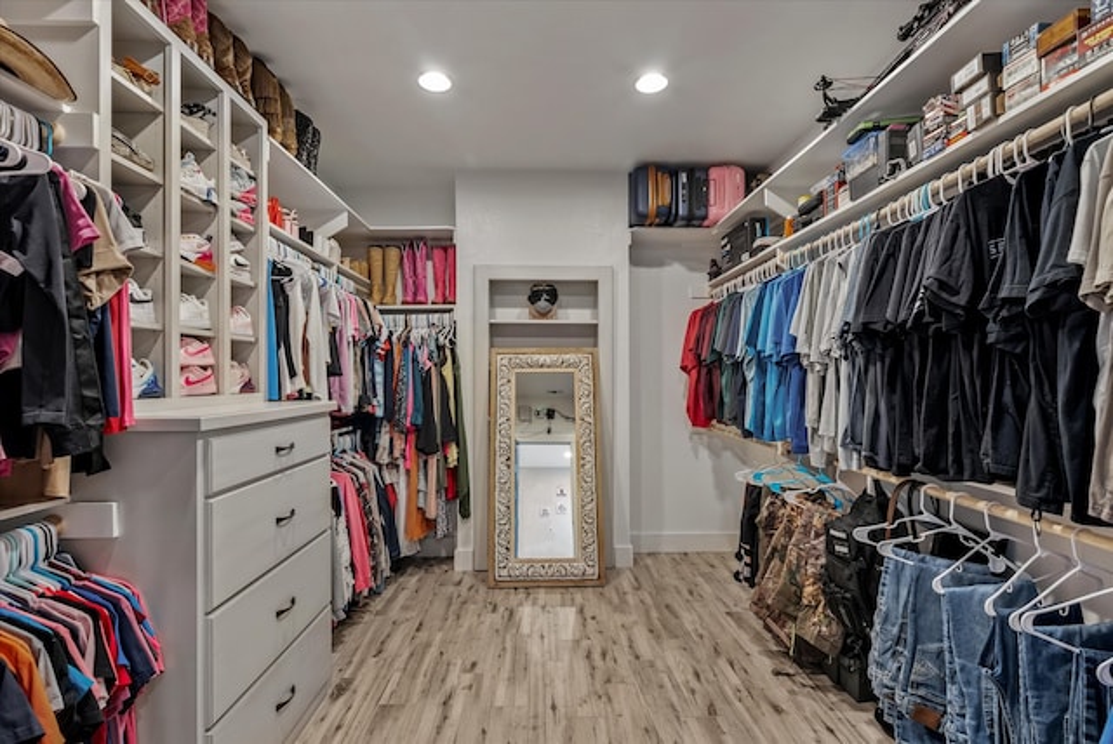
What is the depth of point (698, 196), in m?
3.590
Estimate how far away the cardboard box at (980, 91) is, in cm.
159.8
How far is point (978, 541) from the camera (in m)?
1.686
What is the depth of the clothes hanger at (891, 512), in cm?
198.0
